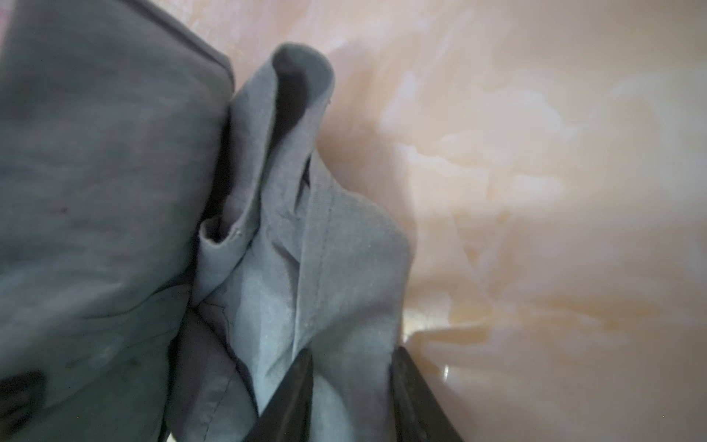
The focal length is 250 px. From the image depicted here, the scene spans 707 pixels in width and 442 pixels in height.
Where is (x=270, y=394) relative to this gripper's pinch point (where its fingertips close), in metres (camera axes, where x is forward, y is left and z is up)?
(0.010, 0.033, -0.018)

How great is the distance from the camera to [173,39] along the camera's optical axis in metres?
0.09

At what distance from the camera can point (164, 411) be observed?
0.13 m

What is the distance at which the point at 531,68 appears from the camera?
0.241 ft

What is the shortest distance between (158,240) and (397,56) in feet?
0.38

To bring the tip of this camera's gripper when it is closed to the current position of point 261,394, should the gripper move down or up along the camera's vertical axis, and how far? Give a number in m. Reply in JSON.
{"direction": "down", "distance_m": 0.020}

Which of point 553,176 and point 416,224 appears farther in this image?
point 416,224

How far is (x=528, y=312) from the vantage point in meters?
0.07

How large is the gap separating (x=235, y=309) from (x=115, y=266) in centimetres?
5.6

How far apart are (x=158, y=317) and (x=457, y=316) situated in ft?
0.42

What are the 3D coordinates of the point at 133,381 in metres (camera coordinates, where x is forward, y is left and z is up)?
(0.111, 0.098, -0.067)

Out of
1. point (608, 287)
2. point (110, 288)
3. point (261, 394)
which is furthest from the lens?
point (261, 394)

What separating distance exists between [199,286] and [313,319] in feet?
0.24

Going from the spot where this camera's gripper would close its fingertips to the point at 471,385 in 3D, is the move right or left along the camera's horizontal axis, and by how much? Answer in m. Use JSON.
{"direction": "right", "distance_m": 0.041}

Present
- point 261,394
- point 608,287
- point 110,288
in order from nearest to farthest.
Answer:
1. point 608,287
2. point 110,288
3. point 261,394

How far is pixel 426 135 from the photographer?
0.301 feet

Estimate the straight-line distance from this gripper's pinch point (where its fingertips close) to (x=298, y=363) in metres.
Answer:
0.02

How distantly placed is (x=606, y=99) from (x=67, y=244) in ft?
0.52

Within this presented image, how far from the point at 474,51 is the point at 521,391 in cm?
10.1

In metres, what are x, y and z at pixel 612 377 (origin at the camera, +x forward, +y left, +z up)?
(0.062, -0.066, -0.037)

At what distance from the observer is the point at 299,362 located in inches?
3.28

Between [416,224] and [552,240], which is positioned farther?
[416,224]

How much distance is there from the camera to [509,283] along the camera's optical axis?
0.08 metres

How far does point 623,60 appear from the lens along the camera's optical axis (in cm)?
6.2

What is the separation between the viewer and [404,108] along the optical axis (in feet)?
0.32

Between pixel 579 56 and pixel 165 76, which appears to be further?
pixel 165 76

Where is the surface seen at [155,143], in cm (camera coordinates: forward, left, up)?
(8.9, 7.1, 2.7)
